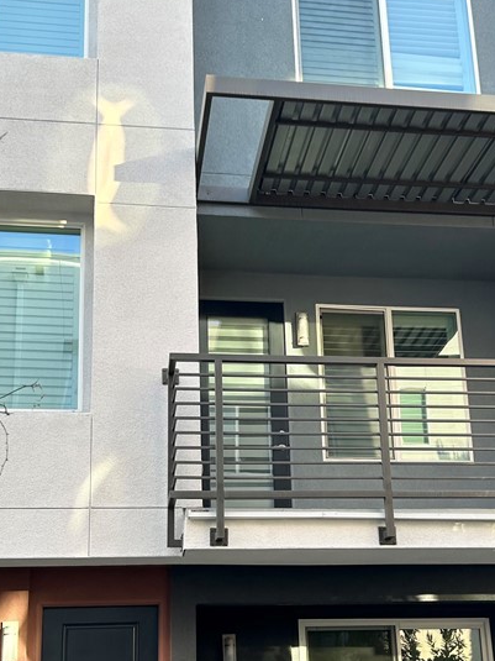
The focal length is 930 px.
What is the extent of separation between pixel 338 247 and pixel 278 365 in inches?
46.4

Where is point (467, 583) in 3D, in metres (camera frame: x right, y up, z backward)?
(1.72, -1.97, -7.08)

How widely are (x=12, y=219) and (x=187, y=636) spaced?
3.39m

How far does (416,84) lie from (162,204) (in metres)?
2.86

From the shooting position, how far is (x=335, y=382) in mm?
8208

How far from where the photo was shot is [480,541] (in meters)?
6.20

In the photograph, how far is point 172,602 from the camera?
6504 millimetres

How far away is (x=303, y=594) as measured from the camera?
265 inches

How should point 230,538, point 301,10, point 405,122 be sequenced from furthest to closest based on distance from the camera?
point 301,10, point 405,122, point 230,538

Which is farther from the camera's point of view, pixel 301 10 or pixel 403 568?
pixel 301 10

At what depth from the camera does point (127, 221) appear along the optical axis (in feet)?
23.1

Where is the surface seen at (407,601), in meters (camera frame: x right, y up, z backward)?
(1.23, -2.06, -6.93)

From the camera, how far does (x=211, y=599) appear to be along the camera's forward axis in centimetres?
655

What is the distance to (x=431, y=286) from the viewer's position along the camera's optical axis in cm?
858

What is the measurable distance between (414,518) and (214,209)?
115 inches

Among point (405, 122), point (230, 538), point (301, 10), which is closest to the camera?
point (230, 538)

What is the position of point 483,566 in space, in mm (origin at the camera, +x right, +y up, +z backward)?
(1850, -1842, -7124)

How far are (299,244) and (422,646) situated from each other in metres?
3.55

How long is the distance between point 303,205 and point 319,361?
1707 millimetres

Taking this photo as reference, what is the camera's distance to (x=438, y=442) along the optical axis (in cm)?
788

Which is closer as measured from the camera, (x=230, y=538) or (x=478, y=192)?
(x=230, y=538)

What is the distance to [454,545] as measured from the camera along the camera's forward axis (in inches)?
243
